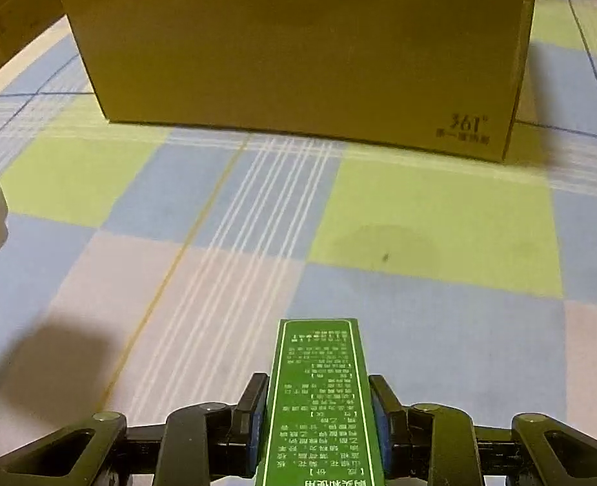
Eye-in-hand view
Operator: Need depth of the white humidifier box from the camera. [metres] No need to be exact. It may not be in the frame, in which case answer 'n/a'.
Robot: n/a
